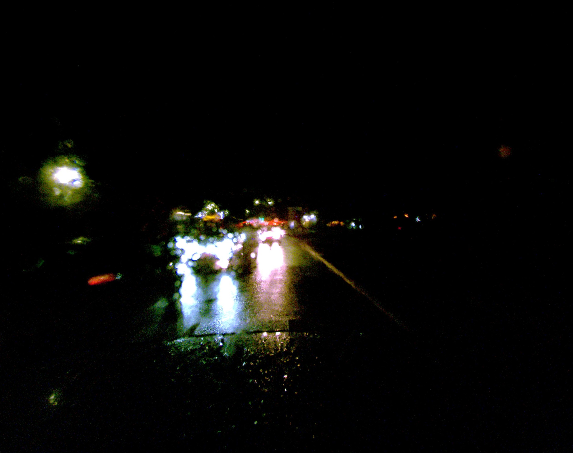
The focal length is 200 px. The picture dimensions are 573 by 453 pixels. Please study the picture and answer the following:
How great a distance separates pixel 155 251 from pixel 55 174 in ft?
38.8

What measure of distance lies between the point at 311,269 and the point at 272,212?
64.1m

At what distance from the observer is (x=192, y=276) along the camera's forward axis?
787 centimetres

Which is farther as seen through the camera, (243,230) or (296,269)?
(243,230)

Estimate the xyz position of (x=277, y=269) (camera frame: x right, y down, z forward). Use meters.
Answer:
(-0.42, 1.60, 7.98)

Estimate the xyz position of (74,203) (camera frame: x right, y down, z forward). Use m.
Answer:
(-12.05, -1.41, 11.39)

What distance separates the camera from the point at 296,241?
20.0 metres

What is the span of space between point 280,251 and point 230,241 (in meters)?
4.81

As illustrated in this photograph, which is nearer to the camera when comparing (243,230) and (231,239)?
(231,239)

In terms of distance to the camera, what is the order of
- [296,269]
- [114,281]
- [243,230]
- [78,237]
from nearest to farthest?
[114,281], [296,269], [78,237], [243,230]

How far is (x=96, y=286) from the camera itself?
2658 mm

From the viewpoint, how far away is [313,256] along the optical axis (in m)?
10.9

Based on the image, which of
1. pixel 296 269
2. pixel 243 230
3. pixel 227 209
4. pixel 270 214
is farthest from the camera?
pixel 227 209

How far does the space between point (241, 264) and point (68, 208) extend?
414 inches

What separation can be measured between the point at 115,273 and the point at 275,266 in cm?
616

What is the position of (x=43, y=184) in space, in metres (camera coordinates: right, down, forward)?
(-12.02, -2.17, 9.90)

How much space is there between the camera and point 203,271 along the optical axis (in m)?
8.01

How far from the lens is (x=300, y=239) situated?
71.5ft

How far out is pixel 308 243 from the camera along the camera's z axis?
16.2 m

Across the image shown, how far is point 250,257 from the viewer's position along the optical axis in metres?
11.4

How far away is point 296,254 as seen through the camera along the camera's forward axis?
38.9ft

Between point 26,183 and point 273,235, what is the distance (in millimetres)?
15723

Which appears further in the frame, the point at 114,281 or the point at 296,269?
the point at 296,269
